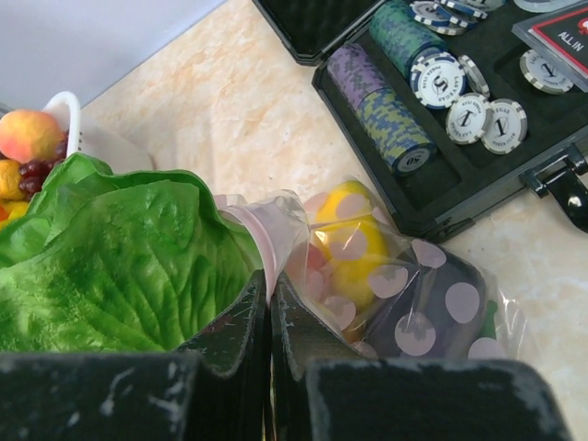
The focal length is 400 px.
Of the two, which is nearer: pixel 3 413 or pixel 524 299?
pixel 3 413

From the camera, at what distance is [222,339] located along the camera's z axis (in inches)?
3.29

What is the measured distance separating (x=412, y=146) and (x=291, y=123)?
0.661ft

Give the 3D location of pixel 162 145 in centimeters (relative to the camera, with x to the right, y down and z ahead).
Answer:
(-20.6, -11.7, 61.3)

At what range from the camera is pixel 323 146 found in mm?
437

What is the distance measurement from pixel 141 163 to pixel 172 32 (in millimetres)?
279

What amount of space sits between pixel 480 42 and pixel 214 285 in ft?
0.95

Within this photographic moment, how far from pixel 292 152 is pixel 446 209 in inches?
8.37

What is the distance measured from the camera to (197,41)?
2.092ft

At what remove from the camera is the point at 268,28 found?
1.799 ft

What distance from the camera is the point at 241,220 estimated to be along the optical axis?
0.15 metres

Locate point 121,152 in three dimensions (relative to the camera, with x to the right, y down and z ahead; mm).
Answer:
(-240, -95, 543)

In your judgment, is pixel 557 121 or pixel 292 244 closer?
pixel 292 244

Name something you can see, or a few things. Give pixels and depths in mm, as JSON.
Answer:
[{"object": "white basin", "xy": [73, 119], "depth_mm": 464}]

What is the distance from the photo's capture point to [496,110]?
0.29m

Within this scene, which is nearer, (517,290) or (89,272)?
(89,272)

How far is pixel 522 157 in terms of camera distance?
27.5 cm

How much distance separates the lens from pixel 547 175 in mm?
270
